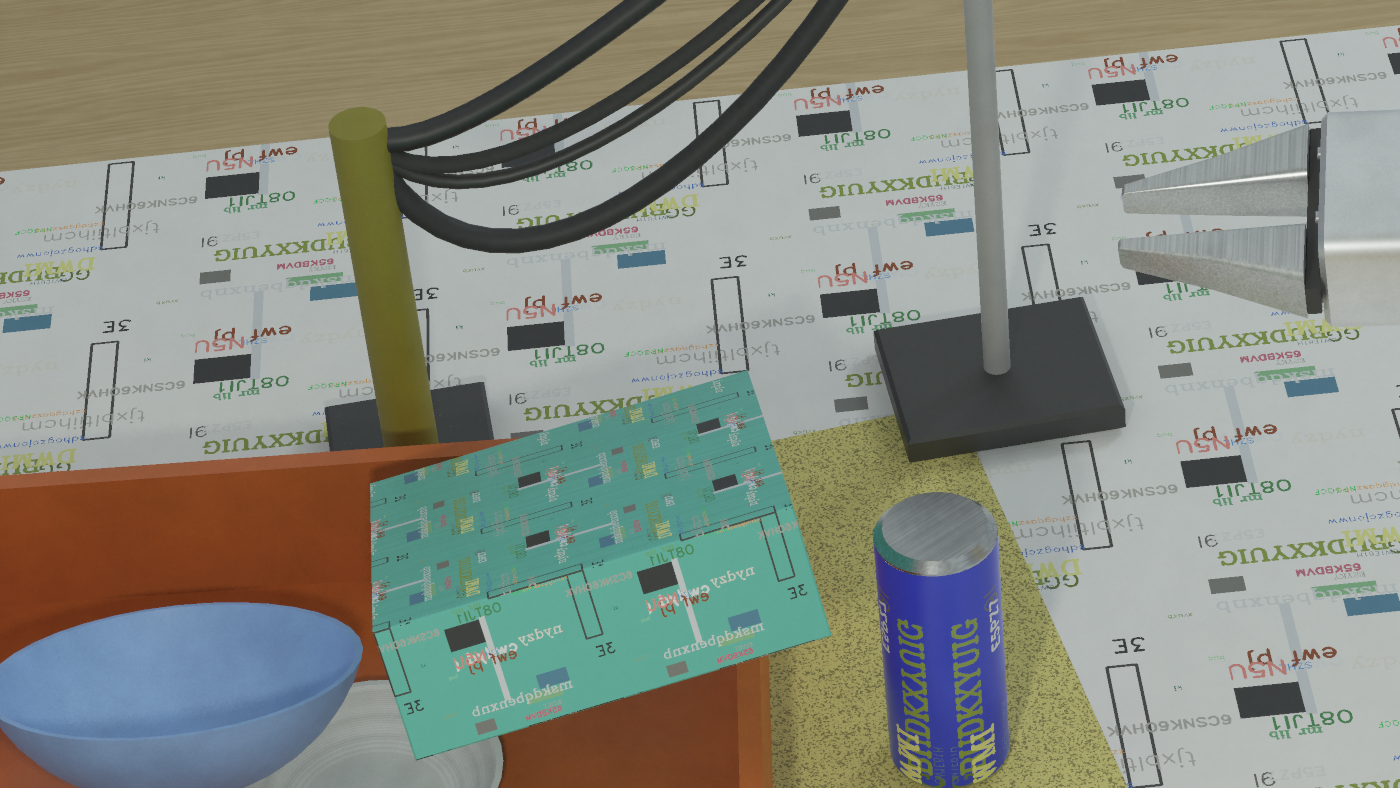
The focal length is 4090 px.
1. dist the box at (587, 566) to the bowl at (178, 694)? Roughly is fine. Tell me briefly.
roughly 0.3 m
2. Depth reading at the bowl at (178, 694)? Roughly is fine. Tell me briefly.
The bowl at (178, 694) sits about 1.9 m away.
3. Between the can at (942, 639) and point (952, 10), what's closest to the camera? Tell me briefly.
The can at (942, 639) is nearer.
